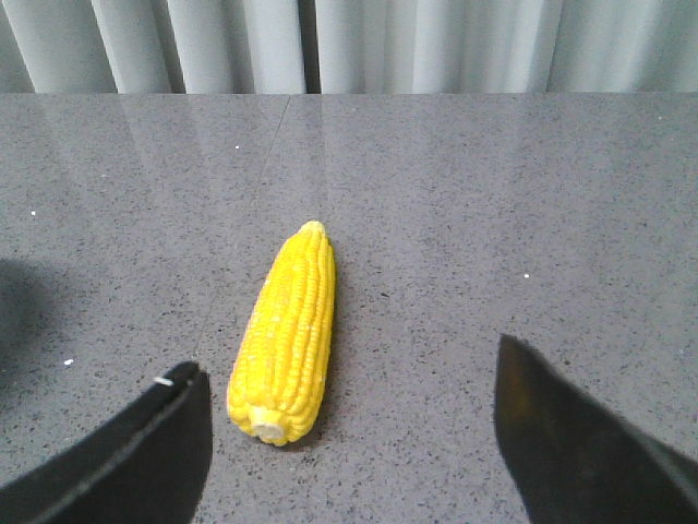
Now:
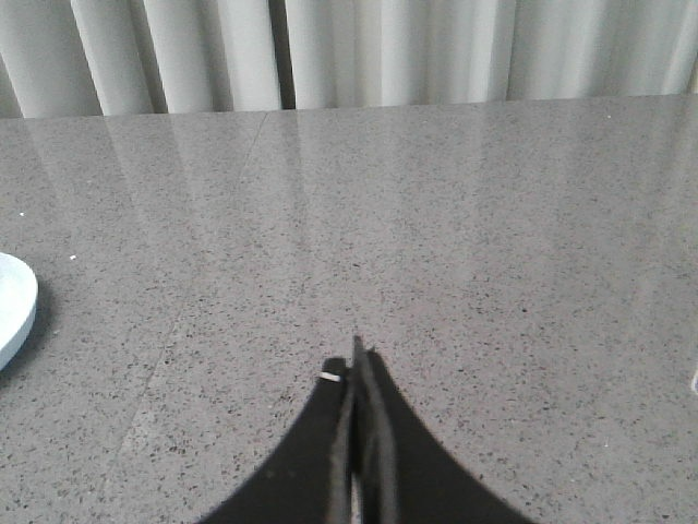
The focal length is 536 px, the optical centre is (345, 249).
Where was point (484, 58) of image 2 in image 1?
[527, 45]
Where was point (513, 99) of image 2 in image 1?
[554, 90]
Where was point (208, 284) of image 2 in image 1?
[228, 310]
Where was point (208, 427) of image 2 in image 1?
[227, 491]
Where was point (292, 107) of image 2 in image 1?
[317, 91]
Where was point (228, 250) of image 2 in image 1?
[248, 269]
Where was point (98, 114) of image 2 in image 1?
[113, 91]
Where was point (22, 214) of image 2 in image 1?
[33, 213]
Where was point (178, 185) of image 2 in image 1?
[196, 184]
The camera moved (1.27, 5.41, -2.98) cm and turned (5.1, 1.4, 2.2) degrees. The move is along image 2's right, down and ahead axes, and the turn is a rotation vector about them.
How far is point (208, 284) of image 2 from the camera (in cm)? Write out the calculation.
Same point in image 1: (228, 310)
Lens distortion: small
Without the rotation = (228, 310) rotated by (-5.1, -1.4, -2.2) degrees = (216, 364)
Disparity in y = 364 - 284 = 80 px
Pixels from centre = 364 - 249 = 115 px
Depth = (focal length × move down - pixels from centre × move ahead) / disparity = (536 × 5.41 - 115 × (-2.98)) / 80 = (2899.76 - (-342.7)) / 80 = 3242.46 / 80 = 40.5 cm
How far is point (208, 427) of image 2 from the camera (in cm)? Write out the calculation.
Same point in image 1: (227, 491)
Lens distortion: small
Without the rotation = (227, 491) rotated by (-5.1, -1.4, -2.2) degrees = (218, 558)
Disparity in y = 558 - 427 = 131 px
Pixels from centre = 558 - 249 = 309 px
Depth = (focal length × move down - pixels from centre × move ahead) / disparity = (536 × 5.41 - 309 × (-2.98)) / 131 = (2899.76 - (-920.82)) / 131 = 3820.58 / 131 = 29.2 cm
